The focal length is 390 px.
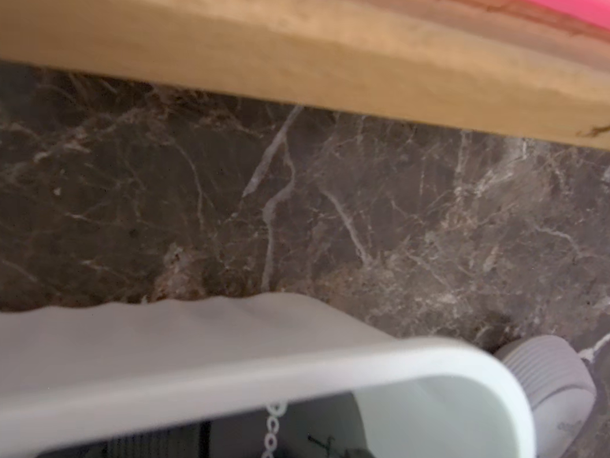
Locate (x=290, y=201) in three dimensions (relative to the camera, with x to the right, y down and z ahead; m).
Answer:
(-0.006, -0.008, 0.129)

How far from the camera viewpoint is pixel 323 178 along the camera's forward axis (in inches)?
5.29

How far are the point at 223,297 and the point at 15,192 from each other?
65mm

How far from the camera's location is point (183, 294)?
0.116 metres

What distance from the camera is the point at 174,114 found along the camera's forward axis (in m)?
0.104

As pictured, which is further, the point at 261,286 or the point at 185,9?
the point at 261,286

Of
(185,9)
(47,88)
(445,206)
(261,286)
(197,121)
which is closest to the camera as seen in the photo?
(185,9)

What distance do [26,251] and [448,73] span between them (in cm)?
10.1

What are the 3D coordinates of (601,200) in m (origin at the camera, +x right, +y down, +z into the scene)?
(0.143, -0.012, 0.227)

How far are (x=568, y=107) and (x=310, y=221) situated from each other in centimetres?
7.0

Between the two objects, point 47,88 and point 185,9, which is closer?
point 185,9

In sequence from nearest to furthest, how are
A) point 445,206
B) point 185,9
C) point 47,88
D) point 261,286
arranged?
point 185,9
point 47,88
point 261,286
point 445,206

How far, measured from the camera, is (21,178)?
86 millimetres

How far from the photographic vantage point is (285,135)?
123 mm

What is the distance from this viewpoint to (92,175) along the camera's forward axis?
0.095 m

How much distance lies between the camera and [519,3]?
80mm

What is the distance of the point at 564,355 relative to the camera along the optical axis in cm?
20.0

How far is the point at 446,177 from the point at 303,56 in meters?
0.118

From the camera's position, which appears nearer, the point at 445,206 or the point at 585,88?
the point at 585,88

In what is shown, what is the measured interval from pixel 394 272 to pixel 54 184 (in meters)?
0.124

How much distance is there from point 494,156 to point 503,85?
0.104 m

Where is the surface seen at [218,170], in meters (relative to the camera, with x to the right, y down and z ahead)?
(-0.027, -0.016, 0.114)

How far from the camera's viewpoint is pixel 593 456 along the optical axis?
30.2 centimetres
